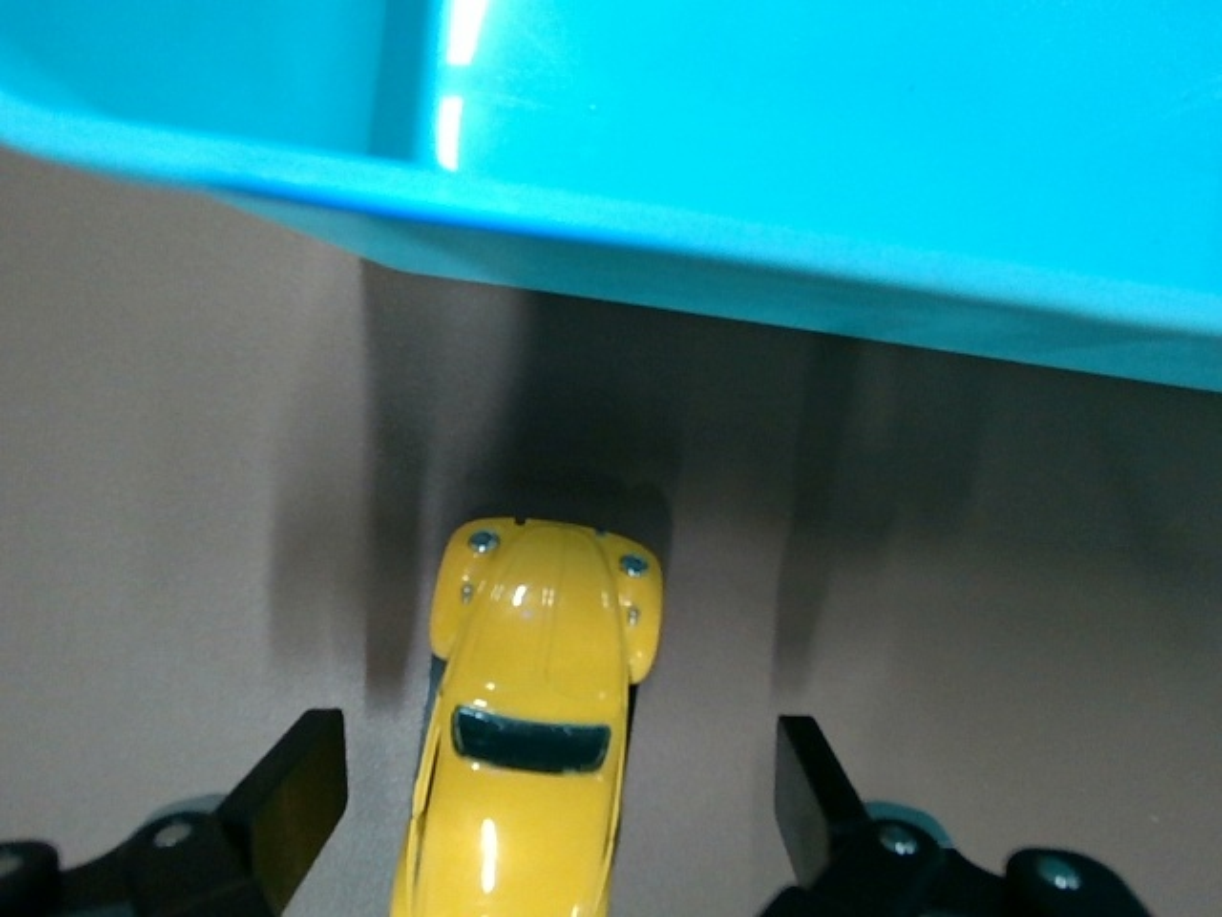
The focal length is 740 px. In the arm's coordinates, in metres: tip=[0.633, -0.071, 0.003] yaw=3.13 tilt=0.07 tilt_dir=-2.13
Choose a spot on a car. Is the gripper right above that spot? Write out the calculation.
Car: at (545, 619)
Where the gripper would land: (567, 730)
Error right in the picture ≈ -0.003 m
Error up in the picture ≈ 0.028 m
Picture right, in the arm's axes = (cos(yaw), sin(yaw)) = (cos(3.13), sin(3.13)) = (-1.000, 0.012)
Picture up, in the arm's axes = (-sin(yaw), cos(yaw)) = (-0.012, -1.000)
Move = error right × picture right + error up × picture up = -0.003 × (-1.000, 0.012) + 0.028 × (-0.012, -1.000) = (0.003, -0.028) m
Goal = tip + move = (0.633, -0.071) + (0.003, -0.028) = (0.636, -0.099) m
Distance to move = √(0.003² + (-0.028)²) = 0.028 m
Lined up (within 0.02 m)? 0.028 ≥ 0.02, so no
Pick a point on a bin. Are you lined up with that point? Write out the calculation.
Bin: at (974, 176)
Where the gripper would land: (567, 730)
Error right in the picture ≈ 0.107 m
Error up in the picture ≈ 0.130 m
Picture right, in the arm's axes = (cos(yaw), sin(yaw)) = (cos(3.13), sin(3.13)) = (-1.000, 0.012)
Picture up, in the arm's axes = (-sin(yaw), cos(yaw)) = (-0.012, -1.000)
Move = error right × picture right + error up × picture up = 0.107 × (-1.000, 0.012) + 0.130 × (-0.012, -1.000) = (-0.109, -0.129) m
Goal = tip + move = (0.633, -0.071) + (-0.109, -0.129) = (0.524, -0.200) m
Distance to move = √((-0.109)² + (-0.129)²) = 0.169 m
Lined up (within 0.02 m)? 0.169 ≥ 0.02, so no
